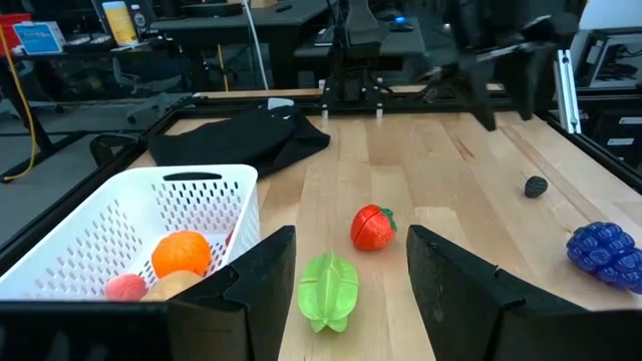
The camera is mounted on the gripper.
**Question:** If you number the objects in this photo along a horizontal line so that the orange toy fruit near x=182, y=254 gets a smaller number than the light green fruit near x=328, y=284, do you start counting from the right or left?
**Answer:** left

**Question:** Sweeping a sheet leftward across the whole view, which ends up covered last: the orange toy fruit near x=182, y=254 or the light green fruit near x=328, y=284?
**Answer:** the orange toy fruit

